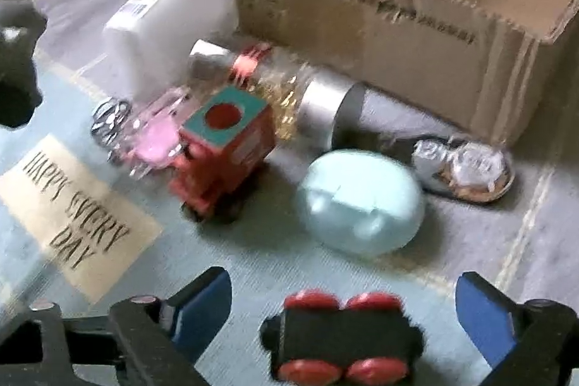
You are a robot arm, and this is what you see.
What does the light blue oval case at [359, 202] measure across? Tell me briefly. Around 0.057 meters across.
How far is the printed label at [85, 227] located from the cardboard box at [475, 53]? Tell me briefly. Close to 0.216 meters.
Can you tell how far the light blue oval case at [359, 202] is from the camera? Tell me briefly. Approximately 0.207 meters.
